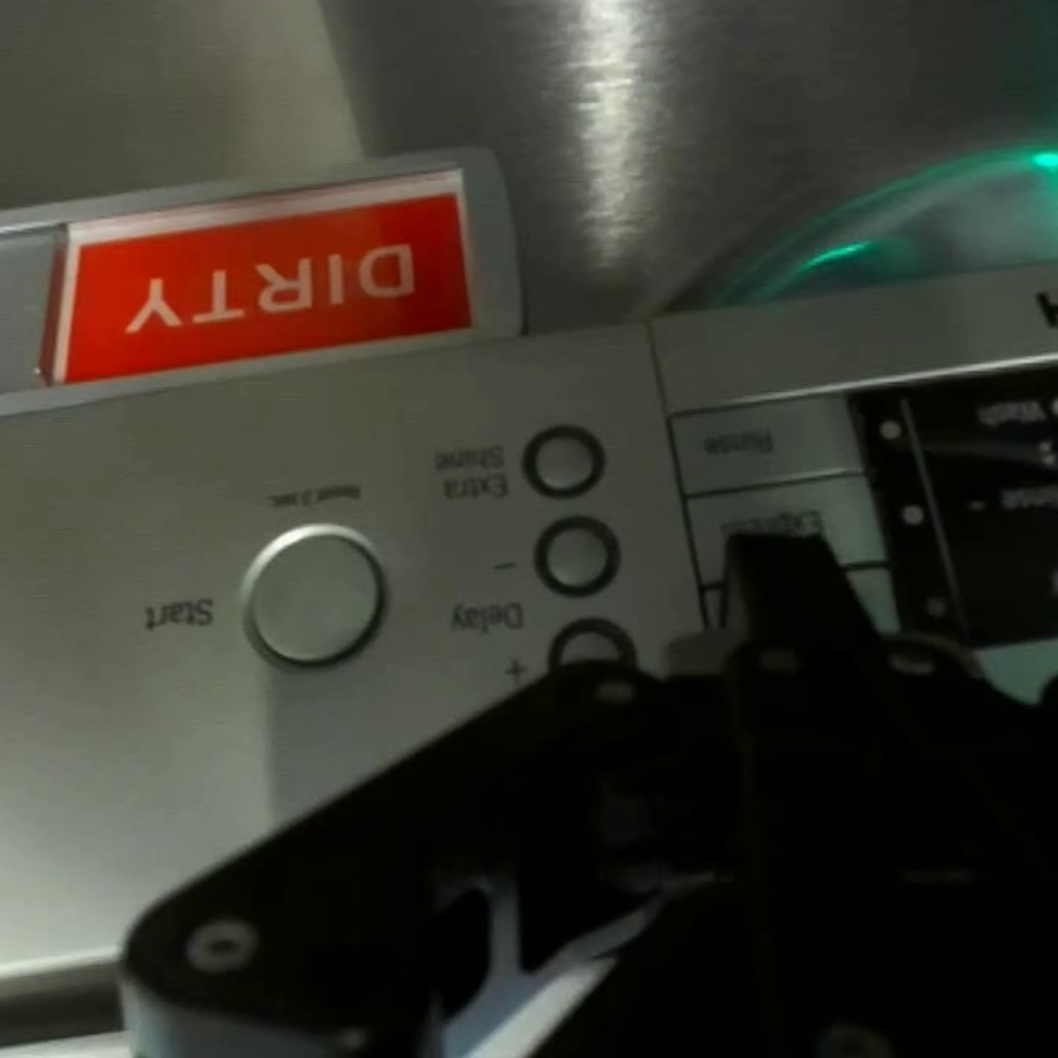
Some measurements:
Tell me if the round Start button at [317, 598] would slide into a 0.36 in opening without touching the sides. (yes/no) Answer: no
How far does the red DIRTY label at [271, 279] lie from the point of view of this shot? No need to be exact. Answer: 0.22 m from the camera.
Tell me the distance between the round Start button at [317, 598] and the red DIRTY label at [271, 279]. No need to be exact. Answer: Around 0.07 m, point to point.
